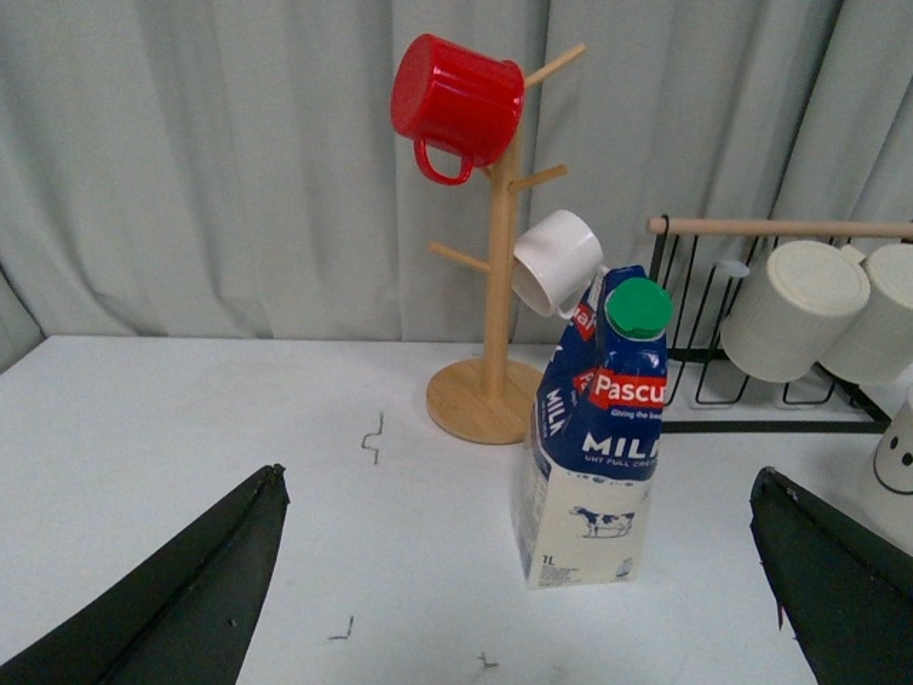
1. If this photo were flipped horizontally, which side of the green cap at [638, 307] would the cup appear on, left or right? Format: JSON
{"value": "right"}
2. A crop window starts centred on the image; to move it farther from the green cap at [638, 307], should it slide right or left? Format: JSON
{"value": "left"}
3. Trimming the image upward from its lower edge, which of the cup or the green cap at [638, 307] is the first to be trimmed off? Format: JSON
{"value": "the green cap"}
